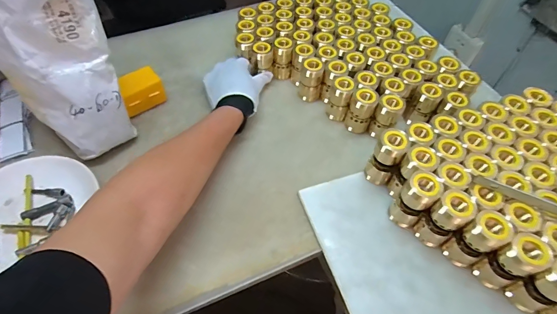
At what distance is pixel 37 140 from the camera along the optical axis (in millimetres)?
545

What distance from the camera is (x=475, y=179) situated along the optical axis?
0.412 meters

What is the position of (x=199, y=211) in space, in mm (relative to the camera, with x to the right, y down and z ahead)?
(-113, 78, 465)

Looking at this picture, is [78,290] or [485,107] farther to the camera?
[485,107]

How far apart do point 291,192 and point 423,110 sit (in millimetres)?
266

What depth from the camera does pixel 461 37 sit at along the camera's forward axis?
2.687 feet

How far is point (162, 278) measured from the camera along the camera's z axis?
0.417m

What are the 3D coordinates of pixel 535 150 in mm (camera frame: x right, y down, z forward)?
(345, -9, 447)

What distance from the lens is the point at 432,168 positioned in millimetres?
426

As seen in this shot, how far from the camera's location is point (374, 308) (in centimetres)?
40.2

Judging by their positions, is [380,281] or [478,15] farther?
[478,15]

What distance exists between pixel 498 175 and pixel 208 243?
0.387 meters

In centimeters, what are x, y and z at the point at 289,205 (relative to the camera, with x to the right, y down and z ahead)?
(1.7, 7.2, 49.1)

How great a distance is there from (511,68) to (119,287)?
34.39 inches

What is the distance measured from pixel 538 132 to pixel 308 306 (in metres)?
0.873

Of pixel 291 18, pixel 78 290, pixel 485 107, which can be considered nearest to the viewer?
pixel 78 290

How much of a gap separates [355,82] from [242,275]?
35.7 cm

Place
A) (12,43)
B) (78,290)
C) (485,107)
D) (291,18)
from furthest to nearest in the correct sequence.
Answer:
1. (291,18)
2. (485,107)
3. (12,43)
4. (78,290)

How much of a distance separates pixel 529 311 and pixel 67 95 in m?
0.664

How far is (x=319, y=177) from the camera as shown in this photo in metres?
0.519

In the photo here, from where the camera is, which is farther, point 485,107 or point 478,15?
point 478,15

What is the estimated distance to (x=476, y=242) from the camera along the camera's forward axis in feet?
1.303

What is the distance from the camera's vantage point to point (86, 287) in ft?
0.776
